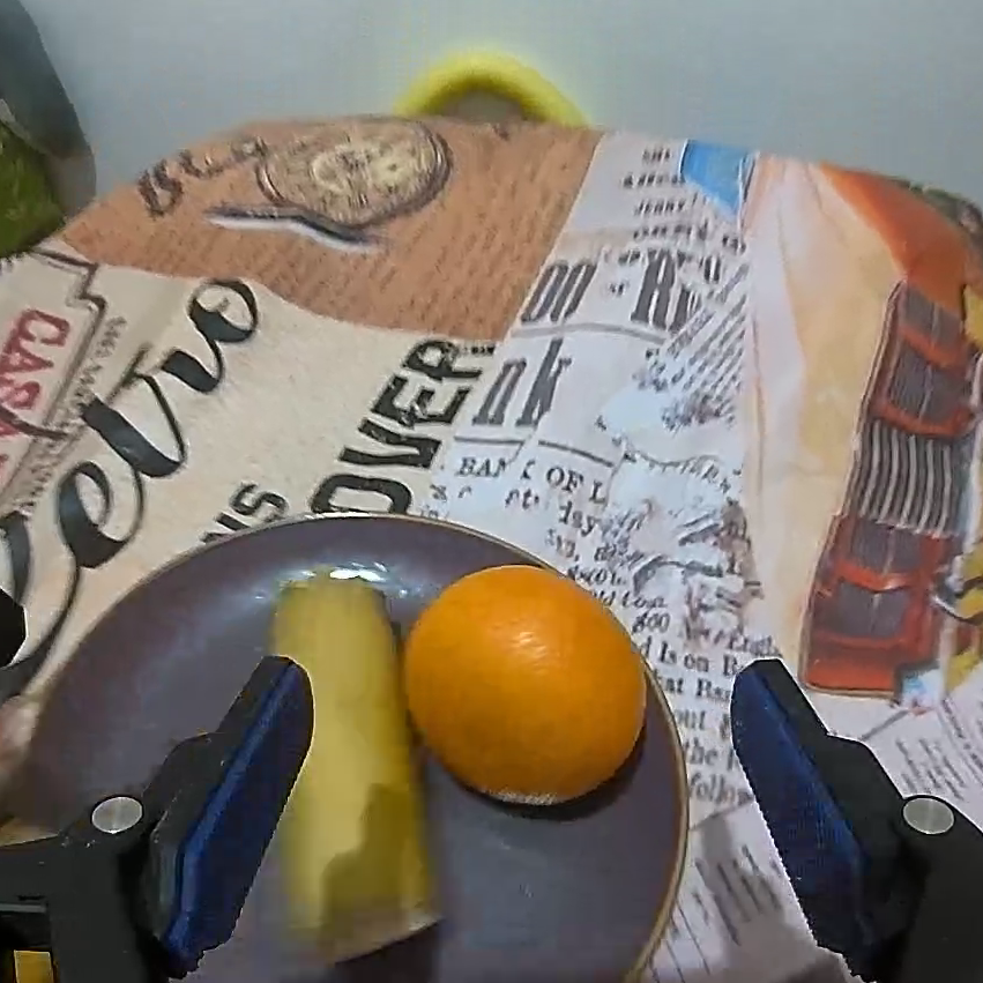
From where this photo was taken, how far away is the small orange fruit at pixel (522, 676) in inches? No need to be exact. 7
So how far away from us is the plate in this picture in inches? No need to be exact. 6
